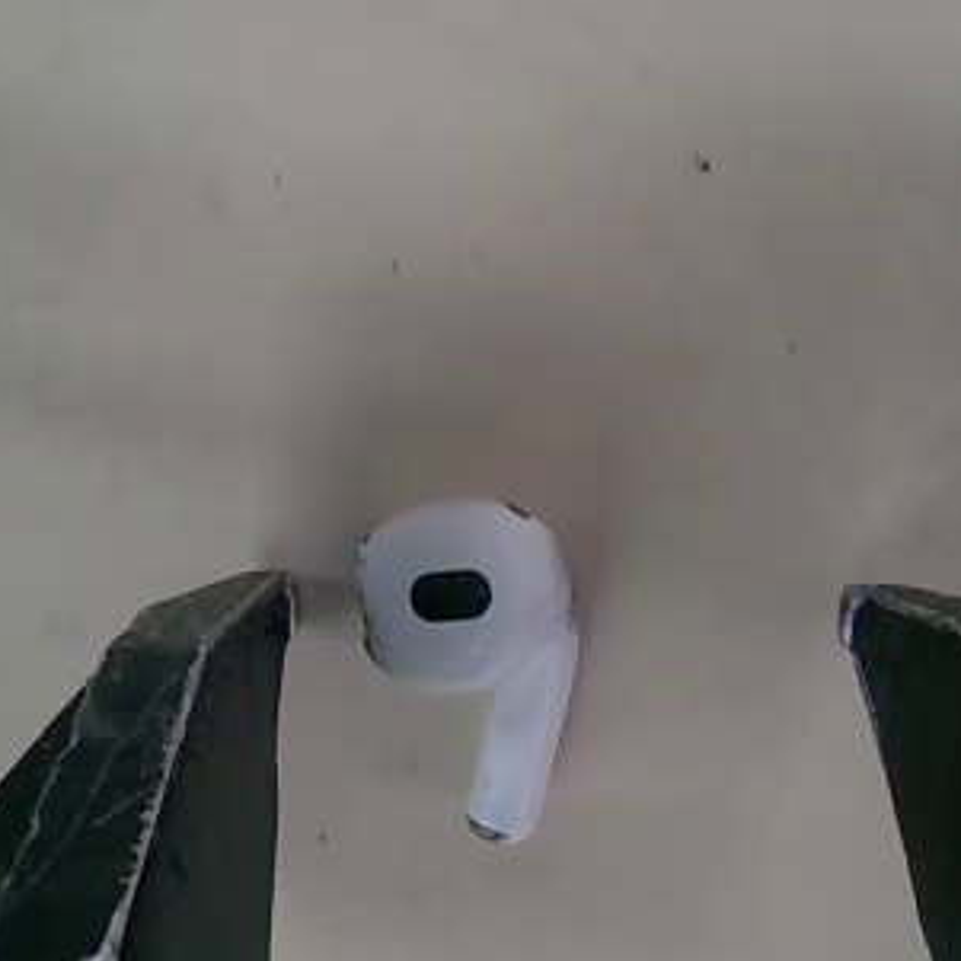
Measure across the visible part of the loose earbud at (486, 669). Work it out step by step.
Actual size ~ 1.5 cm
Opposite edges: (402, 681), (576, 658)
Size in the image = sqrt((576 - 402)**2 + (681 - 658)**2) = 176 px
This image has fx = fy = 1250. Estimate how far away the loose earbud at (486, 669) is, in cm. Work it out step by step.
Depth = focal length * actual size / size in the image = 1250 * 1.5 / 176 = 10.7 cm
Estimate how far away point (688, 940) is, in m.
0.114
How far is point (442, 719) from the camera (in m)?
0.109
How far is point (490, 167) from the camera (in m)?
0.095
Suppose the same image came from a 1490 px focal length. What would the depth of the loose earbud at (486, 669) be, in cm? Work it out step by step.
Depth = focal length * actual size / size in the image = 1490 * 1.5 / 176 = 12.7 cm
